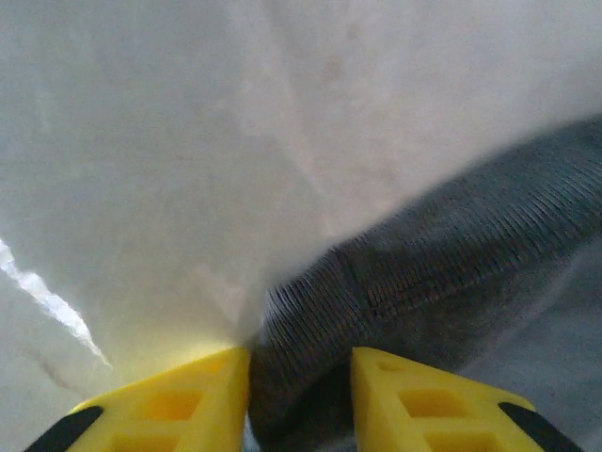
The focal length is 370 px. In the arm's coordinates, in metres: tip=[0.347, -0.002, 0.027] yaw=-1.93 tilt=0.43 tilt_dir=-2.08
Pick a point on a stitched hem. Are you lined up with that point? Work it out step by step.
Stitched hem: at (376, 293)
Going straight down, the gripper lands at: (298, 367)
Gap right in the image ≈ 0.017 m
Gap up in the image ≈ 0.023 m
Image right, in the arm's axes = (cos(yaw), sin(yaw)) = (cos(-1.93), sin(-1.93)) = (-0.352, -0.936)
Image up, in the arm's axes = (-sin(yaw), cos(yaw)) = (0.936, -0.352)
Move = gap right * image right + gap up * image up = 0.017 * (-0.352, -0.936) + 0.023 * (0.936, -0.352) = (0.016, -0.024) m
Target = tip + move = (0.347, -0.002) + (0.016, -0.024) = (0.363, -0.026) m
Length of the move = sqrt(0.016^2 + (-0.024)^2) = 0.029 m
Lined up (within 0.02 m)? 0.029 >= 0.02, so no
